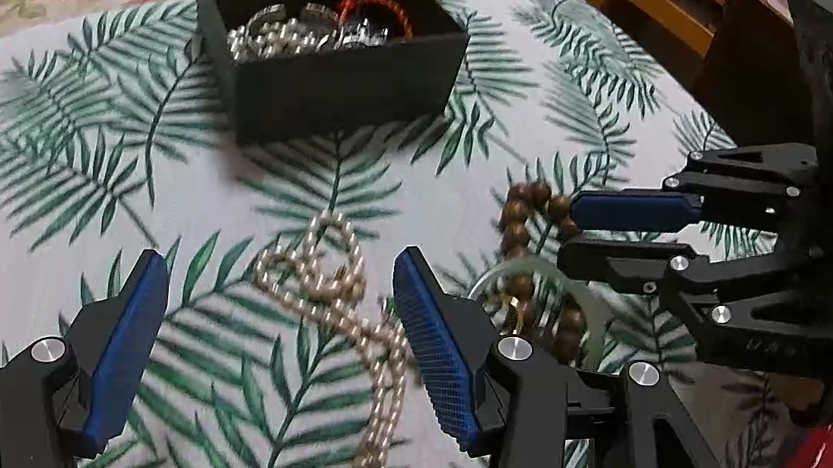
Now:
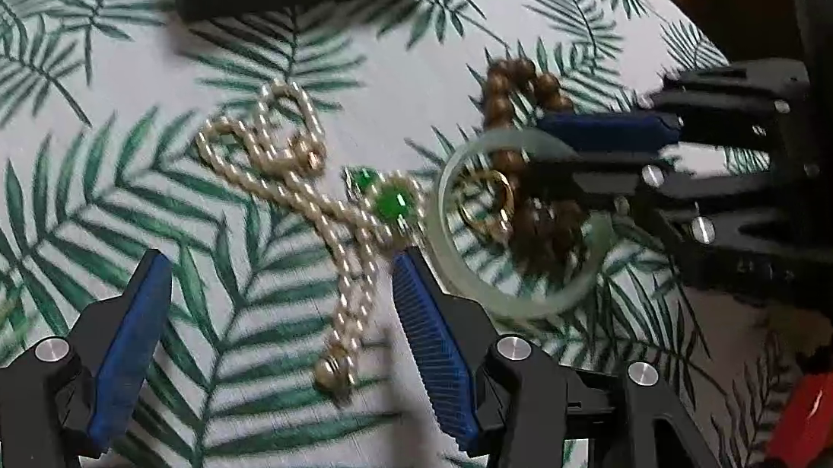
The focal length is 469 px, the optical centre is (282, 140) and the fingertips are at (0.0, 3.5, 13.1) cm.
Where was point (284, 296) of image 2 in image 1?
[329, 404]
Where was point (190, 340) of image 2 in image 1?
[250, 438]
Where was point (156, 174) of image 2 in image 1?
[219, 297]
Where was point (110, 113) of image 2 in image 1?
[175, 237]
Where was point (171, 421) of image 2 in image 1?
out of view
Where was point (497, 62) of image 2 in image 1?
[517, 186]
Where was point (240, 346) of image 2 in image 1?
[292, 444]
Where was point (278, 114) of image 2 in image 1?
[324, 243]
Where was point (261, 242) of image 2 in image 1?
[310, 358]
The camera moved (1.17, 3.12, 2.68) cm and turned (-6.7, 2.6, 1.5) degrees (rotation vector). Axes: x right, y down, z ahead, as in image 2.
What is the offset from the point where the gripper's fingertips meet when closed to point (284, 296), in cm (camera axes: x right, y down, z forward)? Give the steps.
Same point in image 1: (329, 404)
Lens distortion: too large to triangulate
Depth ≈ 13.8 cm
Right of the camera ≈ 0.1 cm
Down from the camera ≈ 4.8 cm
Offset = (right, down, depth) - fingertips = (0.1, 4.8, 13.8) - (0.0, 3.5, 13.1) = (0.1, 1.3, 0.7) cm
Between the fingers? maybe
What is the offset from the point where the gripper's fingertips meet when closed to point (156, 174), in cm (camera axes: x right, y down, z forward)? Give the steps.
Same point in image 1: (219, 297)
Lens distortion: too large to triangulate
Depth ≈ 16.1 cm
Right of the camera ≈ -4.5 cm
Down from the camera ≈ 1.2 cm
Offset = (right, down, depth) - fingertips = (-4.5, 1.2, 16.1) - (0.0, 3.5, 13.1) = (-4.5, -2.3, 3.0) cm
Between the fingers? no
